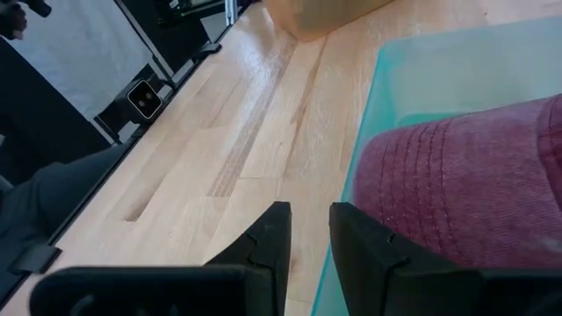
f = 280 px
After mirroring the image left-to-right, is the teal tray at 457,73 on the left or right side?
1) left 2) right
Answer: 1) left
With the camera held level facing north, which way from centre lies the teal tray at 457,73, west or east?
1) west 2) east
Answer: 2) east
